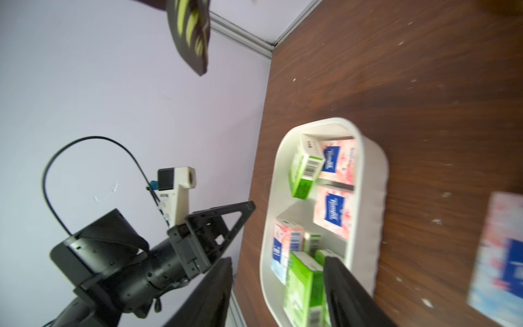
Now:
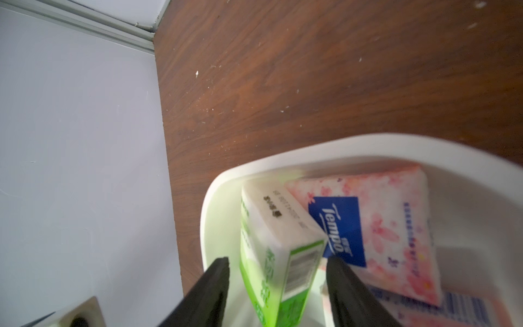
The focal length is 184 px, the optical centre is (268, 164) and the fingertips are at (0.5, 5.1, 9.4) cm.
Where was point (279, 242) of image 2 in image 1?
[307, 154]
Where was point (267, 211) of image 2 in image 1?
[306, 145]
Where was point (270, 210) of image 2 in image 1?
[307, 145]
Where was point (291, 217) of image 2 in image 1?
[314, 149]
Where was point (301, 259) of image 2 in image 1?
[313, 162]
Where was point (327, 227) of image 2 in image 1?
[327, 158]
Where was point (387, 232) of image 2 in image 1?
[344, 158]
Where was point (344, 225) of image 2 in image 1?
[333, 157]
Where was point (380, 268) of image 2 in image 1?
[339, 172]
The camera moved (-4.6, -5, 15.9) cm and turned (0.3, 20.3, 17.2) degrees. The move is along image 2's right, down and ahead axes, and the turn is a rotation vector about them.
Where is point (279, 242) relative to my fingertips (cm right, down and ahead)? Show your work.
In image 1: (307, 154)
Lens distortion: small, but non-square pixels can throw off triangulation
Depth ≈ 8.7 cm
Right of the camera ≈ 0.5 cm
Down from the camera ≈ 3.5 cm
Offset = (right, down, depth) - fingertips = (0.5, 3.5, 8.7) - (0.5, 5.1, 9.4) = (0.0, -1.6, -0.7) cm
Between the fingers? maybe
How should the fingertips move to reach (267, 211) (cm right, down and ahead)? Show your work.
In image 1: (306, 145)
Lens distortion: small, but non-square pixels can throw off triangulation
Depth ≈ 10.3 cm
Right of the camera = (x - centre x) × depth / focal length = (267 - 268) × 10.3 / 184 = -0.1 cm
Down from the camera = (y - centre y) × depth / focal length = (211 - 164) × 10.3 / 184 = 2.6 cm
Offset = (right, down, depth) - fingertips = (-0.1, 2.6, 10.3) - (0.5, 5.1, 9.4) = (-0.6, -2.5, 0.9) cm
Between the fingers? no
